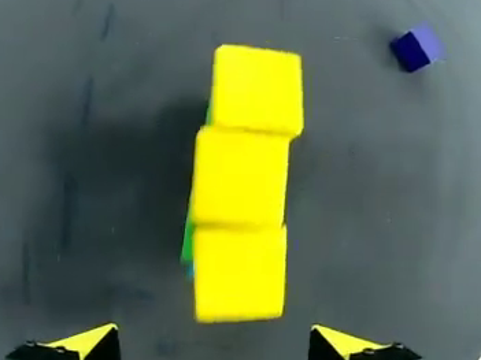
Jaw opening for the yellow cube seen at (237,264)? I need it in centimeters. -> 3.0
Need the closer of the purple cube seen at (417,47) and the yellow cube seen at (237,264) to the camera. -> yellow cube
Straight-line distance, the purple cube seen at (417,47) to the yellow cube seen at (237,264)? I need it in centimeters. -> 22.5
